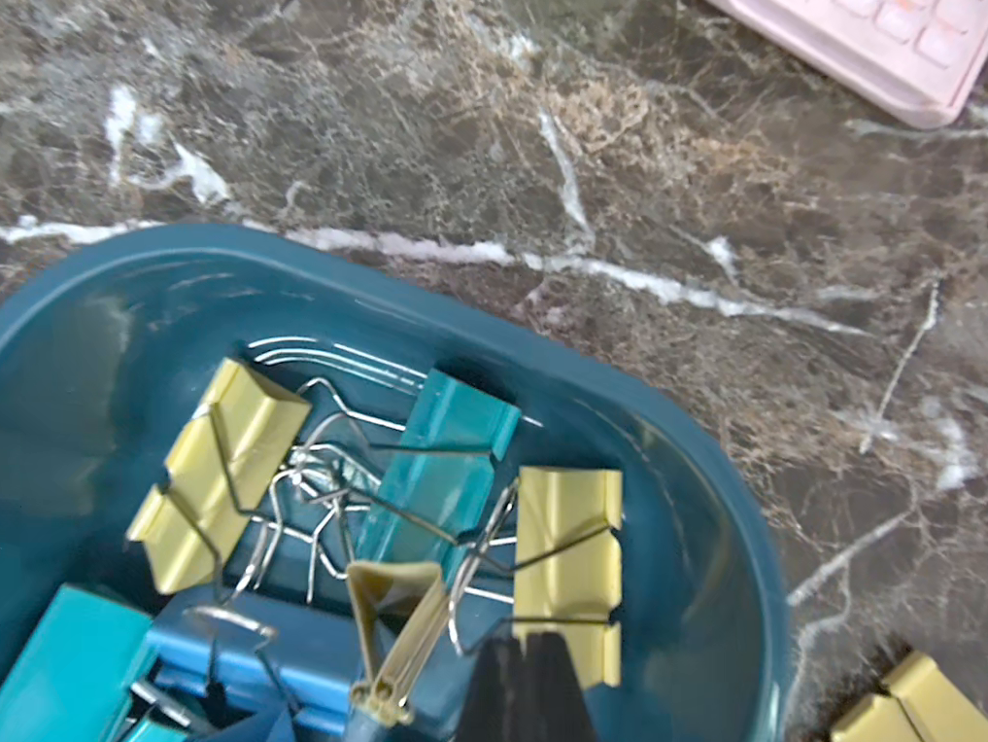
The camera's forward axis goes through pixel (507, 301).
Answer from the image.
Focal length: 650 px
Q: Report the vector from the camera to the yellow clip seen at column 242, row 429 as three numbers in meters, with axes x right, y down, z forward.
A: (-0.068, 0.030, 0.166)
